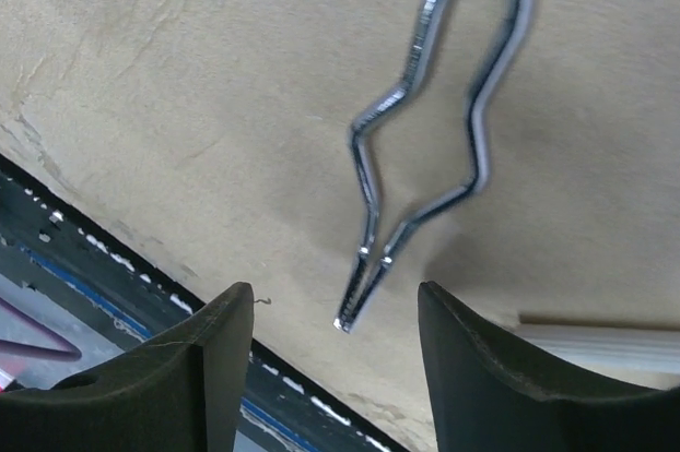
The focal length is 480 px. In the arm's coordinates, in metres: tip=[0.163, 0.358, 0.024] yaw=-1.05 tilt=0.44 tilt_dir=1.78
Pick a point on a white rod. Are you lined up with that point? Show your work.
White rod: pixel (633, 348)
Where the gripper would land: (353, 259)
Offset right in the image ~ 0.082 m
Offset up in the image ~ 0.009 m (measured parallel to the ground, though from here the point appears below the landing spot)
Image right, in the arm's axes = (cos(yaw), sin(yaw)) = (cos(-1.05), sin(-1.05)) = (0.498, -0.867)
Image up, in the arm's axes = (-sin(yaw), cos(yaw)) = (0.867, 0.498)
Move = offset right * image right + offset up * image up = 0.082 * (0.498, -0.867) + 0.009 * (0.867, 0.498) = (0.049, -0.067) m
Goal = tip + move = (0.163, 0.358) + (0.049, -0.067) = (0.212, 0.291) m
Distance to move = sqrt(0.049**2 + (-0.067)**2) = 0.083 m
Lined up (within 0.02 m)? 0.083 >= 0.02, so no
